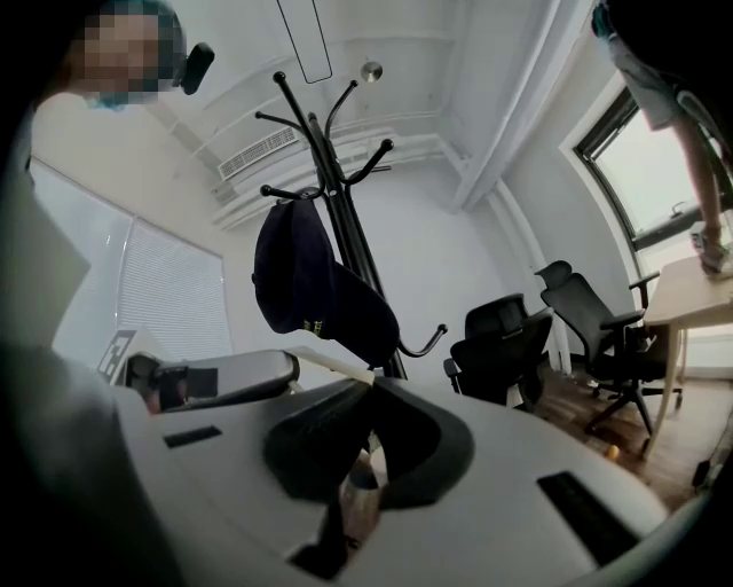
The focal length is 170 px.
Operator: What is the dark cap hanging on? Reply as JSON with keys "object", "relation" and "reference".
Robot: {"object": "dark cap", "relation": "on", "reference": "coat rack"}
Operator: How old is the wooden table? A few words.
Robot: Can't tell from the photo.
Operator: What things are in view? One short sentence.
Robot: A coat rack with a dark cap, office chairs, a wooden table, a window, blinds, and two people partly in view.
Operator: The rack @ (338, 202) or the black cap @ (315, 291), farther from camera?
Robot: The rack
